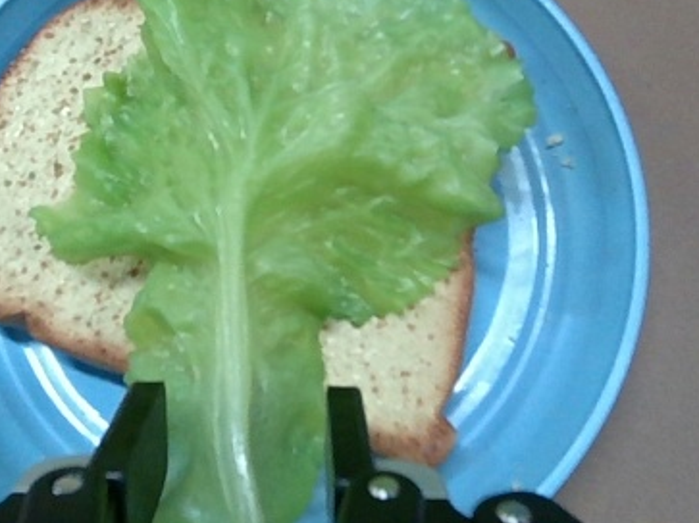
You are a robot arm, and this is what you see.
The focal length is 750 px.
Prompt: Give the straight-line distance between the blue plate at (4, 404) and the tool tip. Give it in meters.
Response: 0.072 m

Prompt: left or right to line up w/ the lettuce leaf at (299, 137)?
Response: Right

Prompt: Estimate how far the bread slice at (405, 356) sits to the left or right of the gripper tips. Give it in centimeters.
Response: Right 3.7 cm

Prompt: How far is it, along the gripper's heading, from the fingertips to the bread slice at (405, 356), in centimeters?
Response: 2.0 cm

